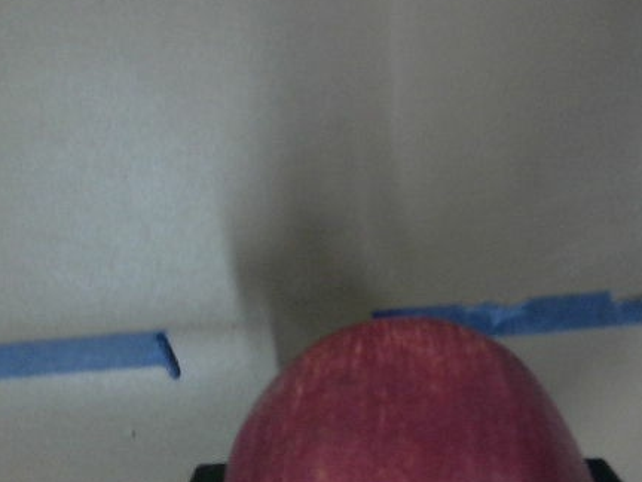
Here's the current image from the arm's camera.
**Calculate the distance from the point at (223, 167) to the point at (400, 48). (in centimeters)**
The direct distance between the point at (223, 167) and the point at (400, 48) works out to 4.7 centimeters.

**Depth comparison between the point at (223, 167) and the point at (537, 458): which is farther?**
In terms of distance to the camera, between the point at (223, 167) and the point at (537, 458) the larger belongs to the point at (223, 167).

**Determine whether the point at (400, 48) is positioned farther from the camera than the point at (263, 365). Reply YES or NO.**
NO

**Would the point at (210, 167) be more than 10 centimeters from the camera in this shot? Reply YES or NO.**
YES

